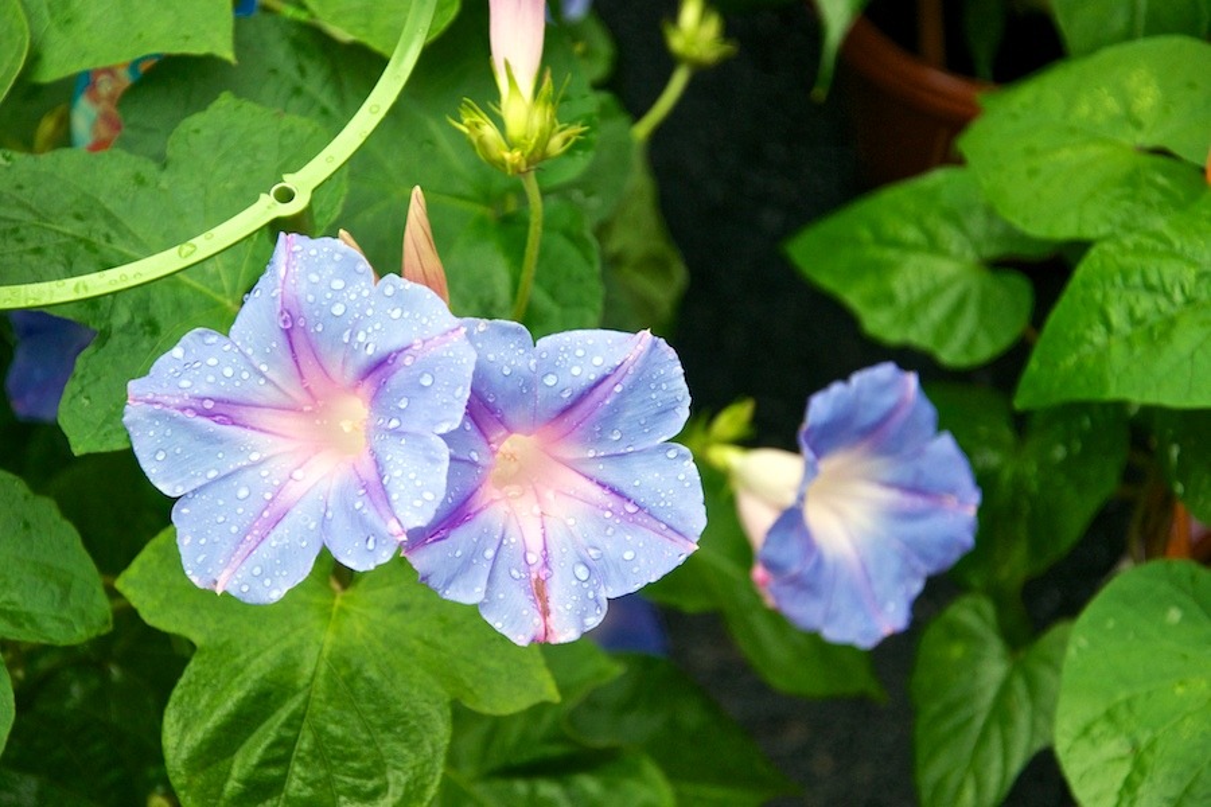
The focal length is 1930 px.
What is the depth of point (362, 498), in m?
0.400
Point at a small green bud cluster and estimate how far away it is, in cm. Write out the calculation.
Position in the image: (520, 128)
Edges: (456, 128), (584, 127)
Size in pixels = sqrt((584 - 456)**2 + (128 - 127)**2) = 128 px
Physical size ~ 2.9 cm
Depth = focal length * physical size / size in pixels = 1930 * 2.9 / 128 = 43.7 cm
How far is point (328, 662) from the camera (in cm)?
44.6
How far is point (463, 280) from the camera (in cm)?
49.2
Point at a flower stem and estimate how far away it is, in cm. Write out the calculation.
Position in the image: (530, 245)
Edges: (521, 320), (536, 175)
Size in pixels = sqrt((536 - 521)**2 + (320 - 175)**2) = 146 px
Physical size ~ 3.5 cm
Depth = focal length * physical size / size in pixels = 1930 * 3.5 / 146 = 46.3 cm
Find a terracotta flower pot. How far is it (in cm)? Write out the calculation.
Position in the image: (902, 105)
Edges: (853, 26), (939, 164)
Size in pixels = sqrt((939 - 853)**2 + (164 - 26)**2) = 163 px
Physical size ~ 6.0 cm
Depth = focal length * physical size / size in pixels = 1930 * 6.0 / 163 = 71.0 cm
